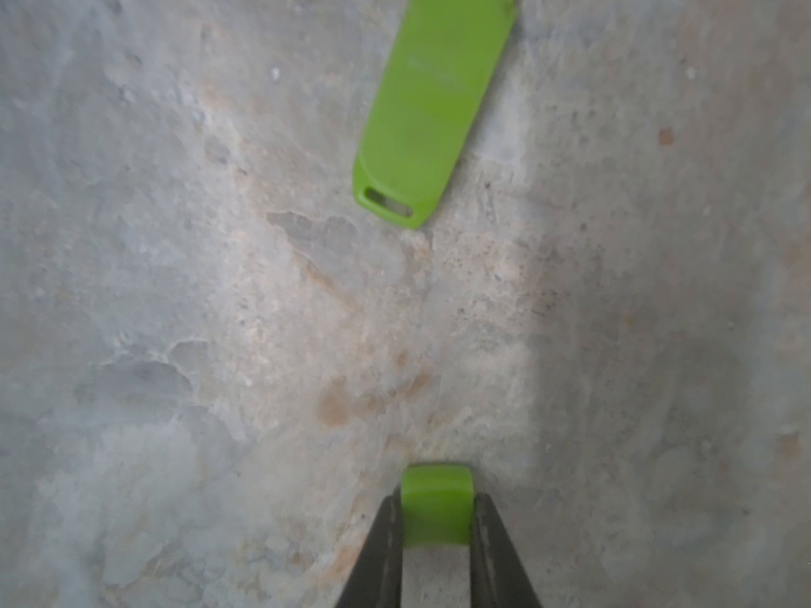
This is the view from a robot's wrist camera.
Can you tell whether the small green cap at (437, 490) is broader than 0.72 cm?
Yes.
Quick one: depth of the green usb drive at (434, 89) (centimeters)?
Roughly 7.0 cm.
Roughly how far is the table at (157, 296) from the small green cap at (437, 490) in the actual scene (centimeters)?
Roughly 7.7 cm.
